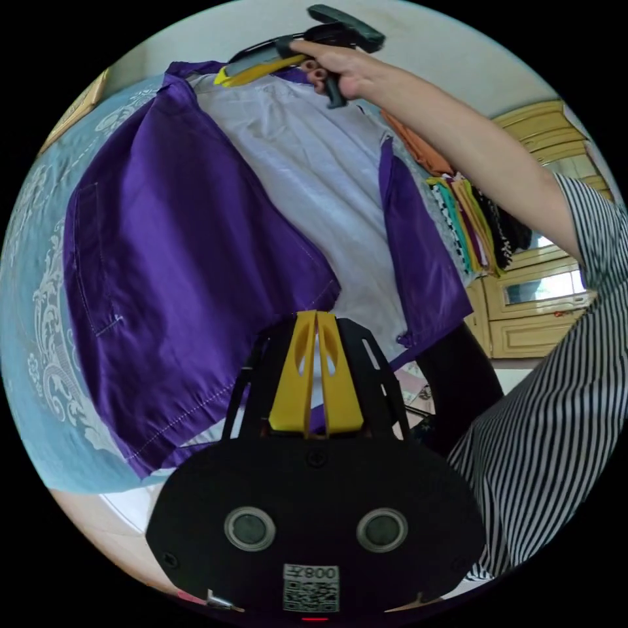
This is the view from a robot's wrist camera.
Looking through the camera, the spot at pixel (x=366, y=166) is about 30.7 centimeters away.
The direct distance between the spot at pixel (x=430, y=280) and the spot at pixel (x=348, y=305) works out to 21.5 centimeters.
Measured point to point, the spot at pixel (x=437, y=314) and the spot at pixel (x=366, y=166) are 35.4 centimeters apart.
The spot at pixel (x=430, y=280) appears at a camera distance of 32.2 centimeters.
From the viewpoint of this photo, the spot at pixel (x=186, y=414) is 12.8 centimeters away.
